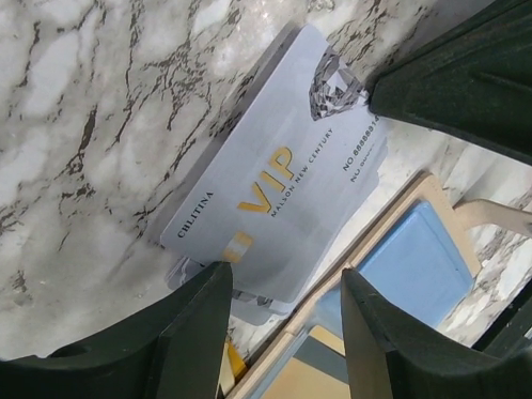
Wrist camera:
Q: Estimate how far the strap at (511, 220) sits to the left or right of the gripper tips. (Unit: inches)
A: 4.5 in to the right to line up with the strap at (511, 220).
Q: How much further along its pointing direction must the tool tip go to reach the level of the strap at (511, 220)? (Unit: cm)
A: I'd say 5.5 cm.
